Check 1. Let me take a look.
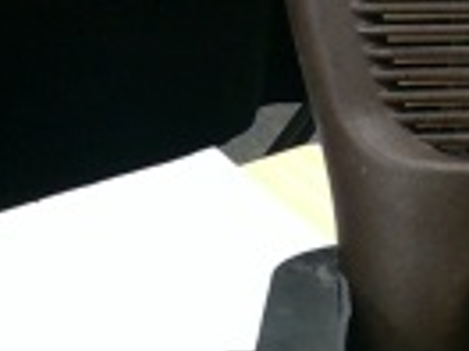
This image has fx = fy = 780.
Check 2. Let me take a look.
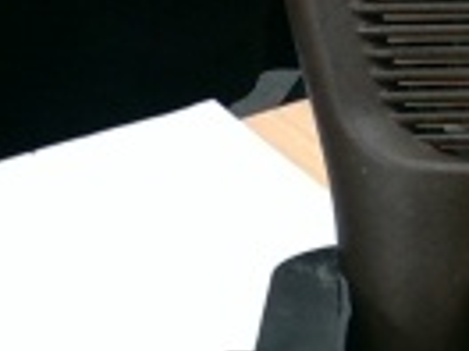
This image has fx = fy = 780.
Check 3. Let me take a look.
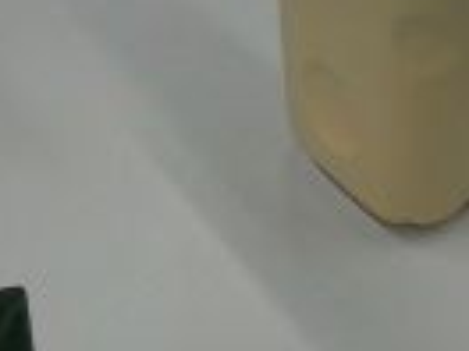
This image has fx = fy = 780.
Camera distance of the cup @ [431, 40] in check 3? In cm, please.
around 21.2 cm
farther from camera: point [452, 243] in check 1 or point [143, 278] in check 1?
point [143, 278] in check 1
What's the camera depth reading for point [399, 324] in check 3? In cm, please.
around 24.7 cm
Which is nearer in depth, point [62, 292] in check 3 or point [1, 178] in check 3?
point [62, 292] in check 3
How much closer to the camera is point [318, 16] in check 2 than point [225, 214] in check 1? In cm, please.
38.1 cm
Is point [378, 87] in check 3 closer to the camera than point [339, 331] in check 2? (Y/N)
N
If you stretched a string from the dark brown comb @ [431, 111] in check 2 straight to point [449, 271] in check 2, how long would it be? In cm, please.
around 1.7 cm
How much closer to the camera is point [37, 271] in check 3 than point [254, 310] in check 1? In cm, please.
10.9 cm
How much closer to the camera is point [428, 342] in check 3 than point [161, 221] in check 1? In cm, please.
21.7 cm
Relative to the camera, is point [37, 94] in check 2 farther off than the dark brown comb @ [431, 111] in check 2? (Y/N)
Y
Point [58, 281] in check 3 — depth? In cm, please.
around 27.7 cm
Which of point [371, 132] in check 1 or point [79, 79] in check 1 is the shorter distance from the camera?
point [371, 132] in check 1
